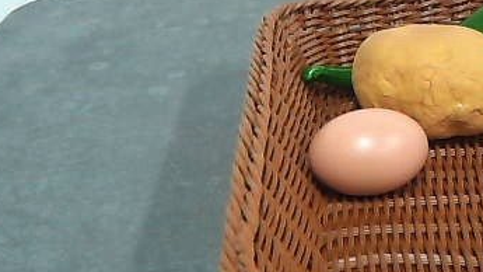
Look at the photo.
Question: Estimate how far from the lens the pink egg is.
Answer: Approx. 12.0 inches.

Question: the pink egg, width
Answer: Approx. 2.3 inches.

